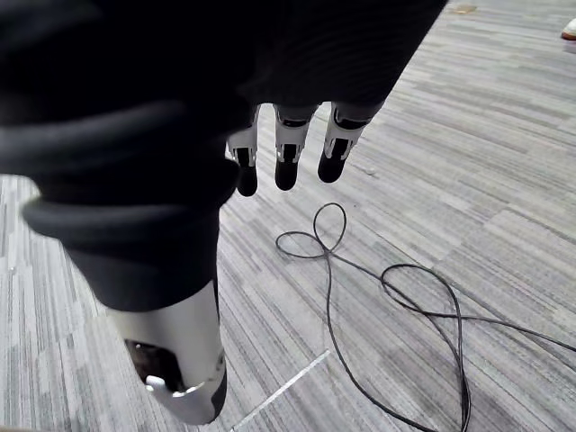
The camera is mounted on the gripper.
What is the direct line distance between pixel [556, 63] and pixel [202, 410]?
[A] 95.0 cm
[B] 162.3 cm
B
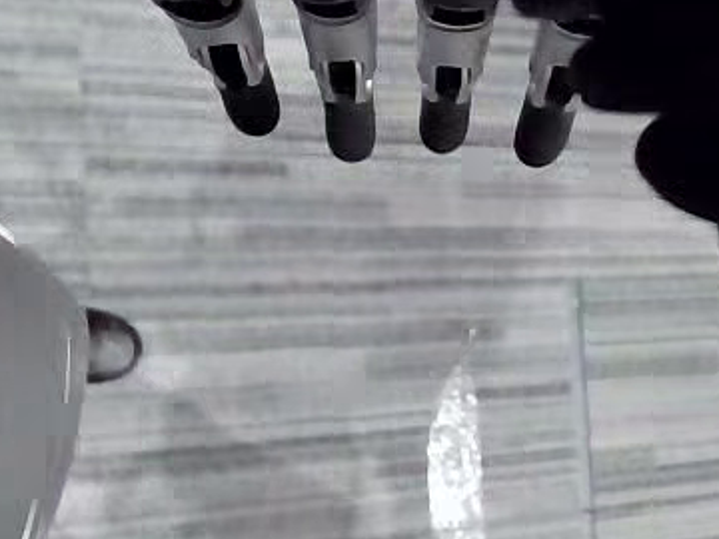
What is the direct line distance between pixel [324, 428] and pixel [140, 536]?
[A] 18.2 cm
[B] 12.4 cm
A
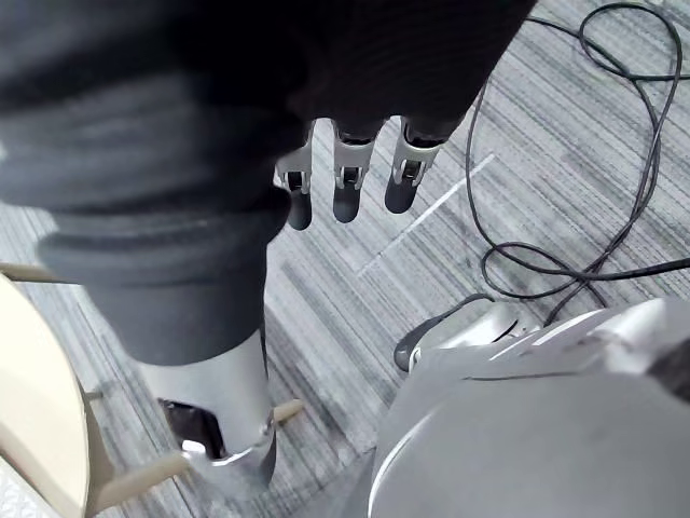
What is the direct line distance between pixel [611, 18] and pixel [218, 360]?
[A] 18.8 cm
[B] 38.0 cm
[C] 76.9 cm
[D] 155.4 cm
C
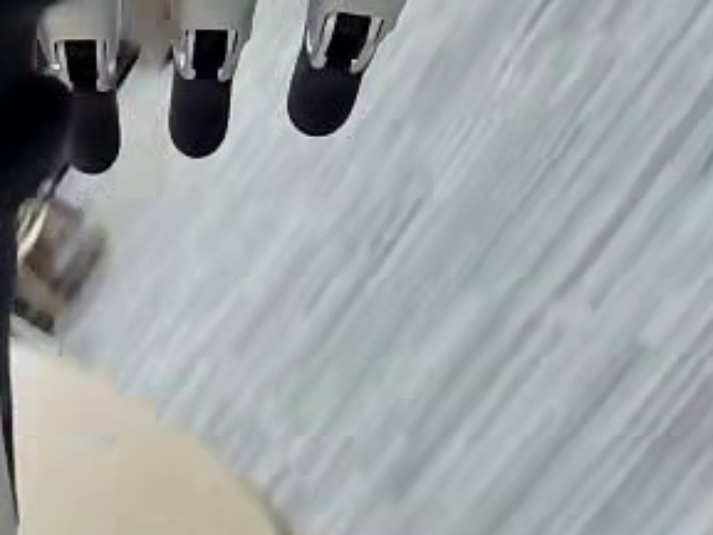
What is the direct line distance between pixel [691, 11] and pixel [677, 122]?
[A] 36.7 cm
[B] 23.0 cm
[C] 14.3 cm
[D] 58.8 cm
B
